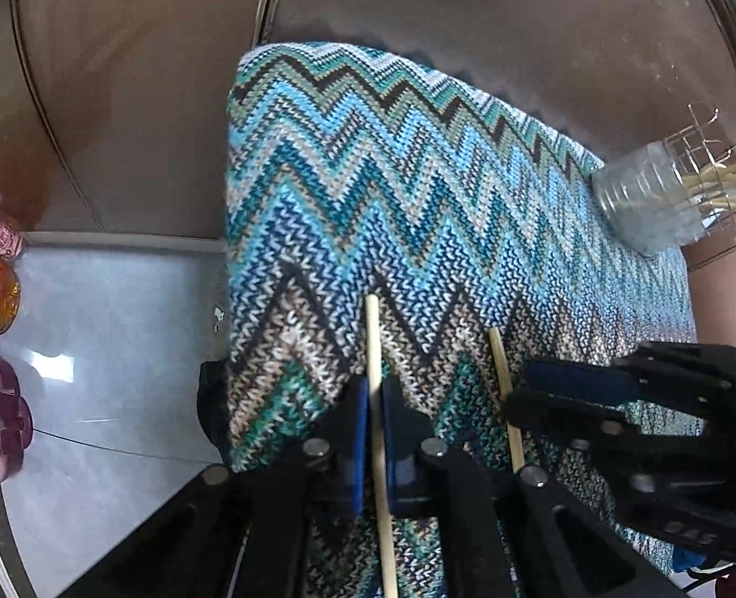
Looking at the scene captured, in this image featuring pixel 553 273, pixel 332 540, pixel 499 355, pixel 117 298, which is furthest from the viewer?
pixel 117 298

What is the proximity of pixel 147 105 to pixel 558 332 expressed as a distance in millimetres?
395

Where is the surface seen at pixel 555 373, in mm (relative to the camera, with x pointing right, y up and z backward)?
(87, -34, -129)

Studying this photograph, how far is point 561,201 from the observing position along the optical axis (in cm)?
21.7

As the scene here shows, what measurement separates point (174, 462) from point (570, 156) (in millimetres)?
729

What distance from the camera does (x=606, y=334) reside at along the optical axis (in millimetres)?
192

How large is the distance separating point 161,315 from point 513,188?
0.589 m

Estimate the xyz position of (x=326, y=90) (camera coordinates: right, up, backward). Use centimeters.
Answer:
(-2.4, 11.6, -15.3)

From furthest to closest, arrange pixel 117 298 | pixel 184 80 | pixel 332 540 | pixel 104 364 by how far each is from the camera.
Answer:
pixel 117 298
pixel 104 364
pixel 184 80
pixel 332 540

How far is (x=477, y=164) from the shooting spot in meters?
0.185

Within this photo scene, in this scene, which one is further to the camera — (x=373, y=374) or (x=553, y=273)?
(x=553, y=273)

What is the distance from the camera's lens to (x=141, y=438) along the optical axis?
438mm

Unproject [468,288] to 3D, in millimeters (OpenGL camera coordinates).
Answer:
(49, 5, -151)

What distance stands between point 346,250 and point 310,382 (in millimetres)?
50

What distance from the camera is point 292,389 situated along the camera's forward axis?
99mm

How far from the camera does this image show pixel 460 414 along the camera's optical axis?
0.132 m

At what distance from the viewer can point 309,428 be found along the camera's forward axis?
9.8cm

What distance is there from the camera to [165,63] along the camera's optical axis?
0.595ft

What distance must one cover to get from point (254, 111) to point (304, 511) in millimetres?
164

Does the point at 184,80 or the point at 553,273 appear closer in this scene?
the point at 553,273

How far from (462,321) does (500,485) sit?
8.7 centimetres

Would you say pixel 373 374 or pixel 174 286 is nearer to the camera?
pixel 373 374

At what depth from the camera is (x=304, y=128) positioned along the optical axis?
0.135 m
